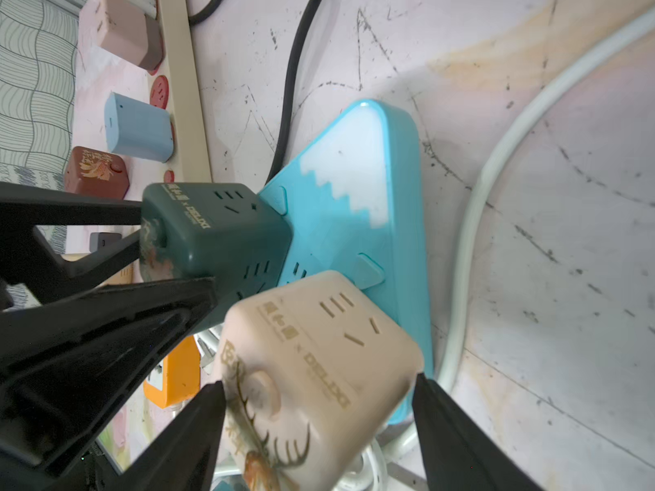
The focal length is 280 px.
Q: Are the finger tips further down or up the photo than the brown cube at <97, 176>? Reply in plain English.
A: The finger tips are further down in the photo.
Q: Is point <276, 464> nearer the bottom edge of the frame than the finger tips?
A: Yes.
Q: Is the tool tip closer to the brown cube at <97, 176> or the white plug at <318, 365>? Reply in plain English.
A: Closest is the white plug.
